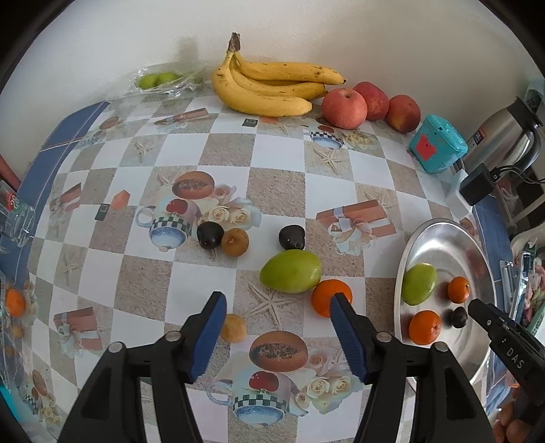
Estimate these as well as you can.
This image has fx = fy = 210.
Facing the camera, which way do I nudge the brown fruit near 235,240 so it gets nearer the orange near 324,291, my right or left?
left

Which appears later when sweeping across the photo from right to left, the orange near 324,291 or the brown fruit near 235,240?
the brown fruit

